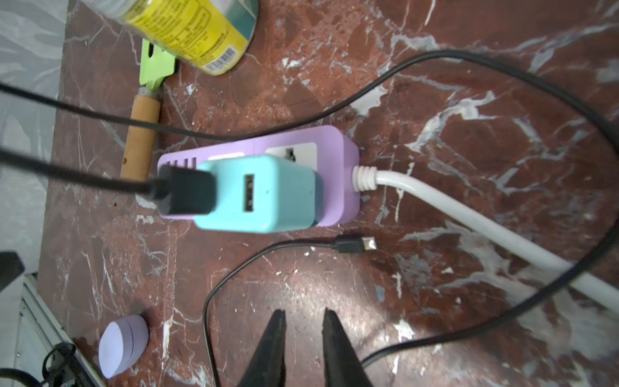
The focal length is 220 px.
Projected onto the approach axis, the distance from the fingertips to the matte lavender power strip comes to 0.044 meters.
To bring the tool in line with the teal cube charger, nudge it left.
For a straight-on approach to the matte lavender power strip, shift the end effector 0.017 meters right and 0.057 meters up.
The up/down move of the end effector in its own frame that lines it up with the teal cube charger is 0.057 meters up.
